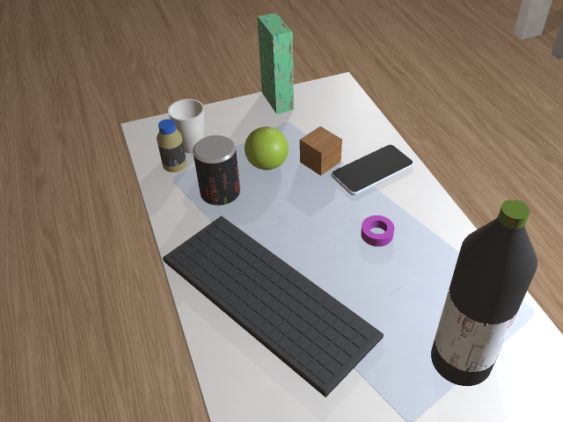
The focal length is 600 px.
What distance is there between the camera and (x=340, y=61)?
2.817 meters

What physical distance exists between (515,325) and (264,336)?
382 mm

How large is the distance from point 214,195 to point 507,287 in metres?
0.562

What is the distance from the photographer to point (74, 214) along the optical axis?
2.158 m

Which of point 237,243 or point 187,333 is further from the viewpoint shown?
point 237,243

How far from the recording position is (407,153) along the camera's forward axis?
118.0cm

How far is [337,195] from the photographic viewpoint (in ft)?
3.612

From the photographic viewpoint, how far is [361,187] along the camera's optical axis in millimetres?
1102

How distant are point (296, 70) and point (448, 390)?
2153 millimetres

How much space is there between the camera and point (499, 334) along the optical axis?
0.738 meters

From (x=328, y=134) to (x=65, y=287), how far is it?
3.874ft

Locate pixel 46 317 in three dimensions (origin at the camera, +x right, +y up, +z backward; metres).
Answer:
(-0.719, -0.327, -1.854)

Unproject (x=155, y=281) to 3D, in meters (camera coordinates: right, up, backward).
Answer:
(-0.406, -0.228, -1.937)

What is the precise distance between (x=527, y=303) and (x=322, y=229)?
13.95 inches

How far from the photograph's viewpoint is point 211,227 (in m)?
1.031

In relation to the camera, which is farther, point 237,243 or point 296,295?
point 237,243

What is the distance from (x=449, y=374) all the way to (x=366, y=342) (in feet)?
0.405

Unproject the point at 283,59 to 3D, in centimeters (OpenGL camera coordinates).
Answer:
(0.4, 30.3, -119.2)

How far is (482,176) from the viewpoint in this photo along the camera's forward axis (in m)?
2.241

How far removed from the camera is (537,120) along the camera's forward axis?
246.9 cm
